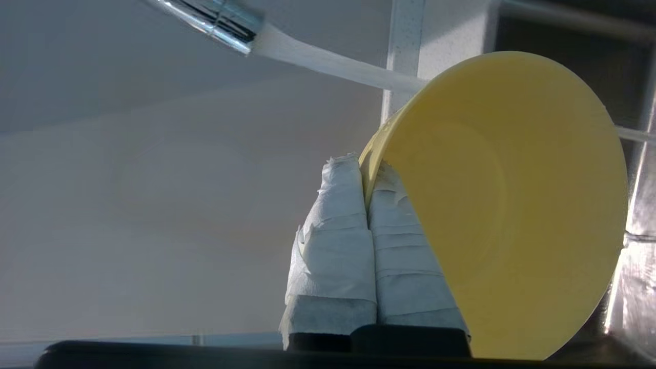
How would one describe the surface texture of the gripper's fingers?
Wrinkled, with overlapping layers of wrapping
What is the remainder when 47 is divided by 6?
The remainder is 5
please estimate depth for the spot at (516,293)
Roughly 182 mm.
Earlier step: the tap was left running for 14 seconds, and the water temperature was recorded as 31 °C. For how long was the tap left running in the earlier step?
14 seconds
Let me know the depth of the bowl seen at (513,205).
Roughly 190 mm from the viewpoint.
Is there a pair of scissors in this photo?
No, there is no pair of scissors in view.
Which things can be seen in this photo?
A bowl, a faucet with running water, a pale wall and two wrapped gripper fingers are in view.
